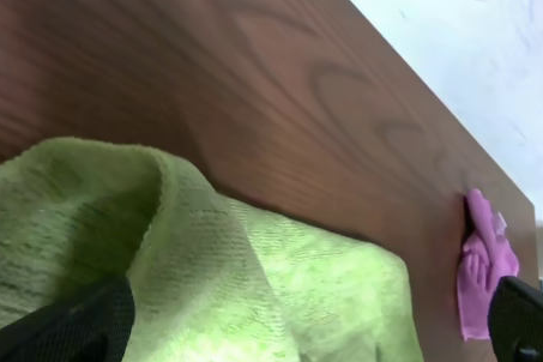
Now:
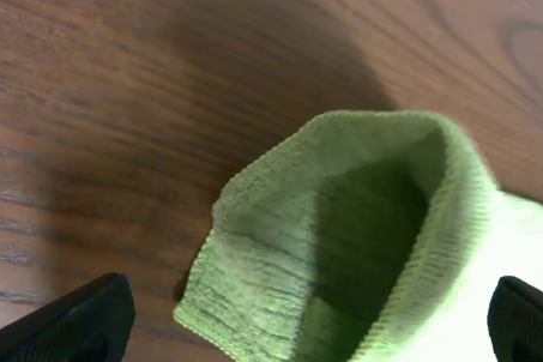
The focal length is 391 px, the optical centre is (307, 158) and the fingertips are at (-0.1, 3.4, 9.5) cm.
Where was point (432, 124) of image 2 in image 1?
[152, 160]
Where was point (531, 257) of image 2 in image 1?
[307, 278]
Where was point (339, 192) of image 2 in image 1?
[101, 218]
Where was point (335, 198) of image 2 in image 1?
[94, 225]
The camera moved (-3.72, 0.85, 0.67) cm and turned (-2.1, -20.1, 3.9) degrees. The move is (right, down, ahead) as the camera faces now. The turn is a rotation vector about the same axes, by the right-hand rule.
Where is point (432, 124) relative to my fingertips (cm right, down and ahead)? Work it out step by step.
Same point in image 1: (152, 160)
Lens distortion: small
With the camera's turn undone = (152, 160) rotated by (2.1, 20.1, -3.9) degrees = (296, 151)
Disparity in x = 296 − 432 = -136 px
Pixels from centre = 296 − 307 = -11 px
Depth = (focal length × move right − pixels from centre × move ahead) ÷ disparity = (391 × (-3.72) − (-11) × 0.67) ÷ (-136) = (-1454.52 − (-7.37)) ÷ (-136) = -1447.15 ÷ (-136) = 10.6 cm
Right of the camera = (x − centre x) × depth ÷ focal length = (432 − 307) × 10.6 ÷ 391 = 3.4 cm
Down from the camera = (y − centre y) × depth ÷ focal length = (124 − 158) × 10.6 ÷ 391 = -0.9 cm
From the fingertips = (right, down, depth) − fingertips = (3.4, -0.9, 10.6) − (-0.1, 3.4, 9.5) = (3.5, -4.3, 1.1) cm
Between the fingers? no
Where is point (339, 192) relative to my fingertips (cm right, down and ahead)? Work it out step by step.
Same point in image 1: (101, 218)
Lens distortion: small
With the camera's turn undone = (101, 218) rotated by (2.1, 20.1, -3.9) degrees = (258, 206)
Disparity in x = 258 − 339 = -81 px
Pixels from centre = 258 − 307 = -49 px
Depth = (focal length × move right − pixels from centre × move ahead) ÷ disparity = (391 × (-3.72) − (-49) × 0.67) ÷ (-81) = (-1454.52 − (-32.83)) ÷ (-81) = -1421.69 ÷ (-81) = 17.6 cm
Right of the camera = (x − centre x) × depth ÷ focal length = (339 − 307) × 17.6 ÷ 391 = 1.4 cm
Down from the camera = (y − centre y) × depth ÷ focal length = (192 − 158) × 17.6 ÷ 391 = 1.5 cm
From the fingertips = (right, down, depth) − fingertips = (1.4, 1.5, 17.6) − (-0.1, 3.4, 9.5) = (1.5, -1.9, 8.1) cm
Between the fingers? no
